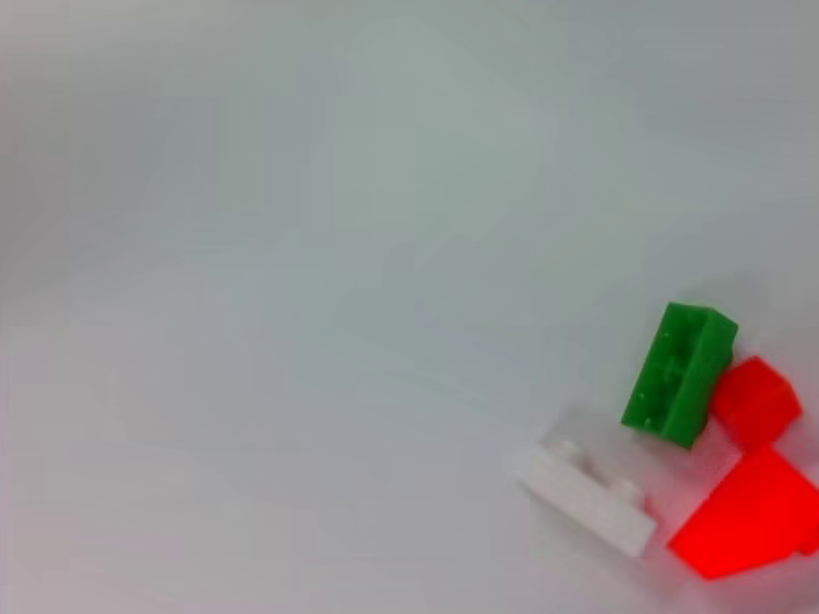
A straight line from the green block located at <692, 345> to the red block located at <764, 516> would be 40 mm long.
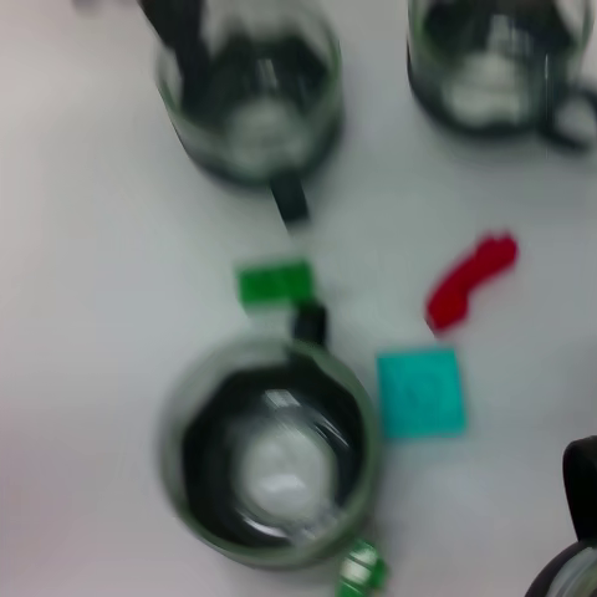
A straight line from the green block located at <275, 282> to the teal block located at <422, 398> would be 78 mm long.
